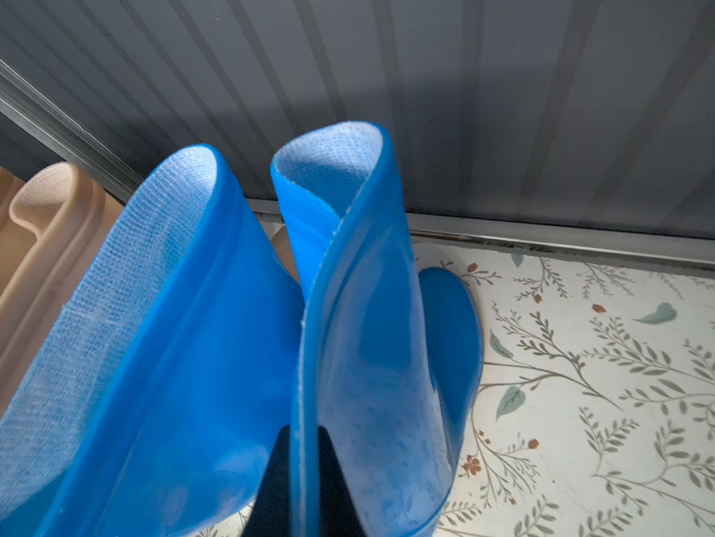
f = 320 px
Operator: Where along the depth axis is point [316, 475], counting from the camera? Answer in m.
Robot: 0.066 m
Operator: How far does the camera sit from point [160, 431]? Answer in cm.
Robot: 10.5 cm
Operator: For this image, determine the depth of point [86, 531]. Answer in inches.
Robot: 3.4 in
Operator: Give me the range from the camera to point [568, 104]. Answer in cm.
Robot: 25.1 cm
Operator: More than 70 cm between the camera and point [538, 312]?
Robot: no
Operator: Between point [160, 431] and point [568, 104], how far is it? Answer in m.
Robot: 0.310 m
